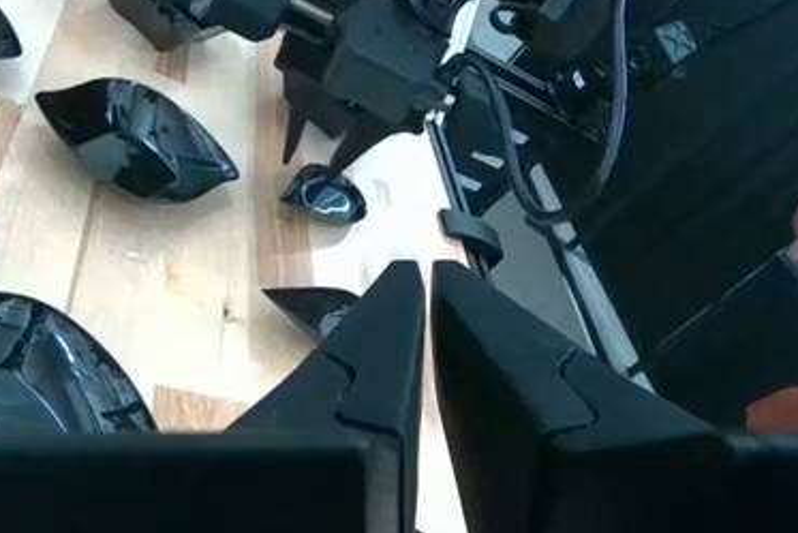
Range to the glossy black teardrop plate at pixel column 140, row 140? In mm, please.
367 mm.
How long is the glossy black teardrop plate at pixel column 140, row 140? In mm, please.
That's around 86 mm.
